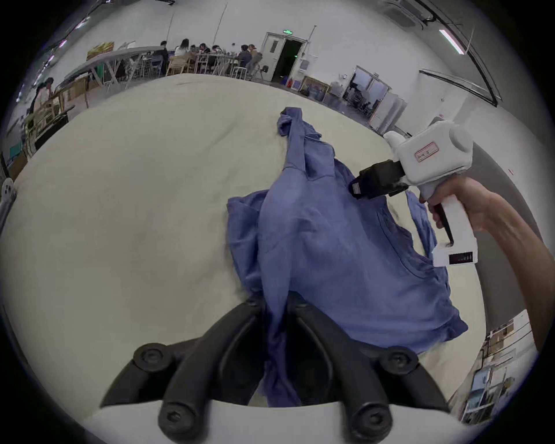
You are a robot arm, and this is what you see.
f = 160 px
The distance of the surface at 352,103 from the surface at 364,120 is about 103.5 cm.
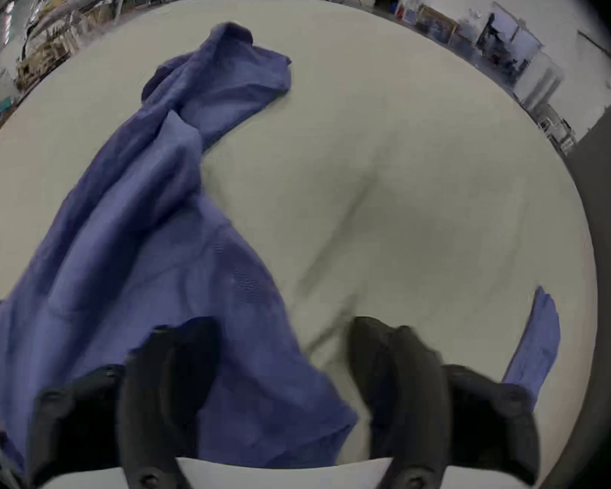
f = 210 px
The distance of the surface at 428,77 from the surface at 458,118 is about 8.5 cm.
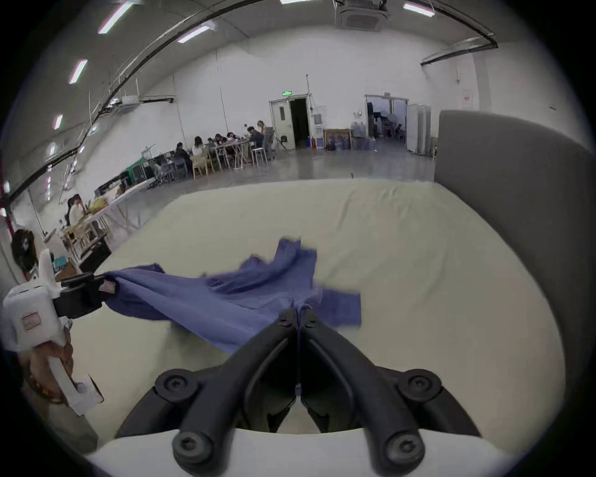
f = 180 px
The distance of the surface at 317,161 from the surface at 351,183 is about 393.7 cm.
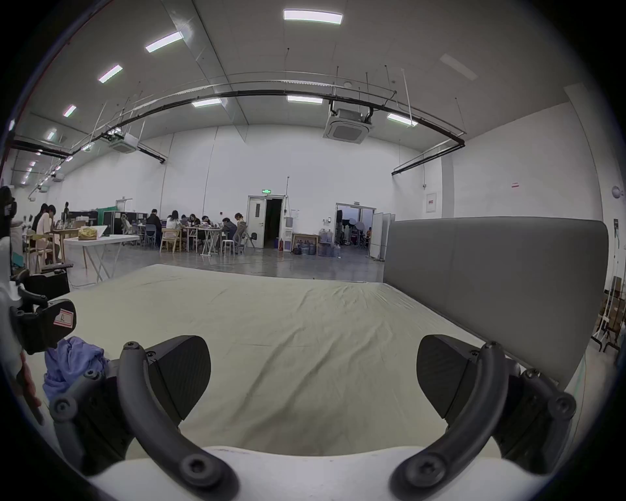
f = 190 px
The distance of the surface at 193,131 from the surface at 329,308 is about 983.9 cm.
